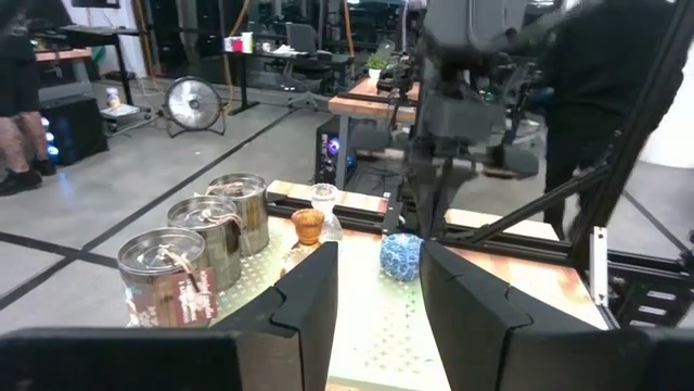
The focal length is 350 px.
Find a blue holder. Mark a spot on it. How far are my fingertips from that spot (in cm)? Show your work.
Where the fingertips would meet: pixel (382, 261), depth ≈ 11.0 cm
Blue holder: pixel (400, 257), depth ≈ 45.3 cm
Ahead = object depth - fingertip depth = 45.3 - 11.0 = 34.3 cm
Right of the fingertips ≈ 5.6 cm
Down from the fingertips ≈ 5.6 cm
Distance = √(ahead² + right² + down²) = √(34.3² + 5.6² + 5.6²) = 35.2 cm
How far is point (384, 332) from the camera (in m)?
0.368
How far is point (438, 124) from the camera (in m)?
0.333
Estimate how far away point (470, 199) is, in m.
2.846
